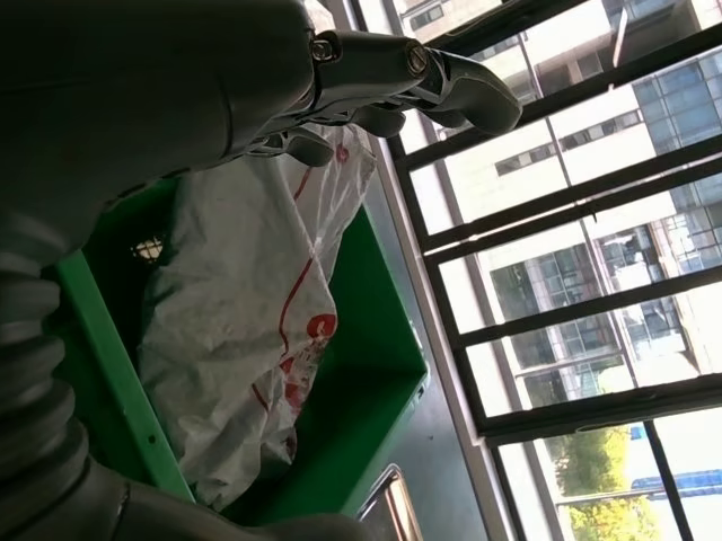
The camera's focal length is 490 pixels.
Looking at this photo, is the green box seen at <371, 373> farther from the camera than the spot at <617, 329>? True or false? False
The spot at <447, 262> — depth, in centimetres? About 294 cm
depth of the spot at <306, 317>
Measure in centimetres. About 40 cm
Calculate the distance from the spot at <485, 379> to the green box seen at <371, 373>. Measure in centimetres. About 245 cm
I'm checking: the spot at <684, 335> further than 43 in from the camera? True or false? True
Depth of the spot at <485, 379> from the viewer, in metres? About 2.87 m
